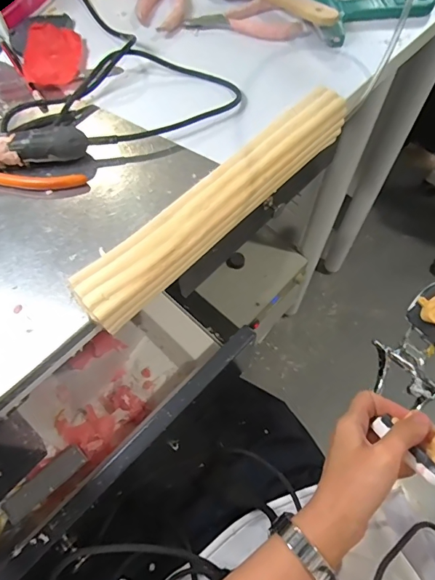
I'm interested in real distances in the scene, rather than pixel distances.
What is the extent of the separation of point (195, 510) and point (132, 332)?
19.9 cm

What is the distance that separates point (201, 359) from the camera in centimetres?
45.1

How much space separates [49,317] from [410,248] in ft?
3.824

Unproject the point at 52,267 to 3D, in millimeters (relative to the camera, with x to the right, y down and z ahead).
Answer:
(-133, -18, 342)

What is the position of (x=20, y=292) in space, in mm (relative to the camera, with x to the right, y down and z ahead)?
(-154, 2, 332)

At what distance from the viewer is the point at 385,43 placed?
44.7 cm

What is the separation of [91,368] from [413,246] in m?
1.084

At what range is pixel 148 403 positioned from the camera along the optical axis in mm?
463

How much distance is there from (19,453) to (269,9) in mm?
496

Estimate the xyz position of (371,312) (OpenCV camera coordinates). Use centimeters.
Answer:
(43.2, 6.4, 119.7)

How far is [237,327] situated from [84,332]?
511mm

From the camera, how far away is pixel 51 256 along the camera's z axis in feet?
1.138

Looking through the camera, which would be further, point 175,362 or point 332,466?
point 175,362

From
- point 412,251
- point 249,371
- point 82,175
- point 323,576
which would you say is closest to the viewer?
point 323,576

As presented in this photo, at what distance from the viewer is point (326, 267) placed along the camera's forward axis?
1.211 metres

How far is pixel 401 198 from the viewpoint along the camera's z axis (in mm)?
1308

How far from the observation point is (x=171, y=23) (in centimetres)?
45.9

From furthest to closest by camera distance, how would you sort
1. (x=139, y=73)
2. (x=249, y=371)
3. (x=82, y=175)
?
(x=249, y=371) → (x=139, y=73) → (x=82, y=175)

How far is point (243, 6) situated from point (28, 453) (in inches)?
19.34

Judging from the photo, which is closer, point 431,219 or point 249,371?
point 249,371

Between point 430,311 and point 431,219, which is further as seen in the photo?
point 431,219

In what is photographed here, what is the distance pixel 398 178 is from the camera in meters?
1.298

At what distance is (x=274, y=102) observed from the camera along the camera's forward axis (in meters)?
0.423
